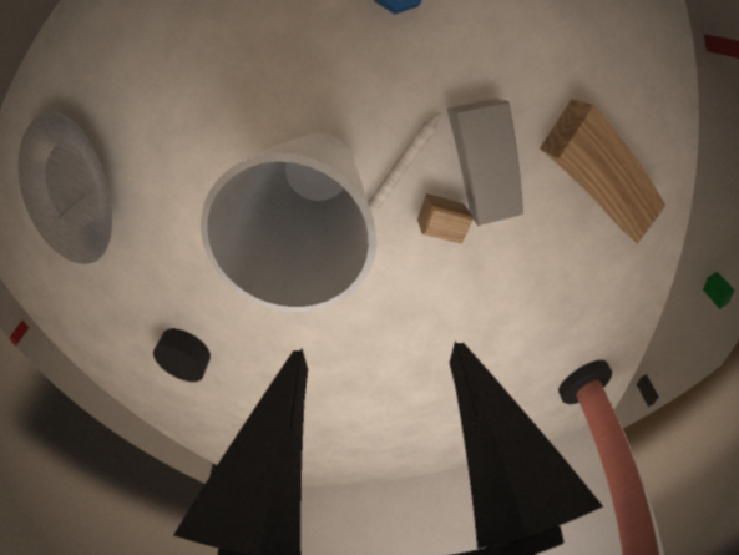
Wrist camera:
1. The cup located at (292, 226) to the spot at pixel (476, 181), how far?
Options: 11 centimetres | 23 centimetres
11 centimetres
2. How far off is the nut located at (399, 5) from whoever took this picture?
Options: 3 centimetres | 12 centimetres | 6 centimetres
12 centimetres
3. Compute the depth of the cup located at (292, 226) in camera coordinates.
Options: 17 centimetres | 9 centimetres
17 centimetres
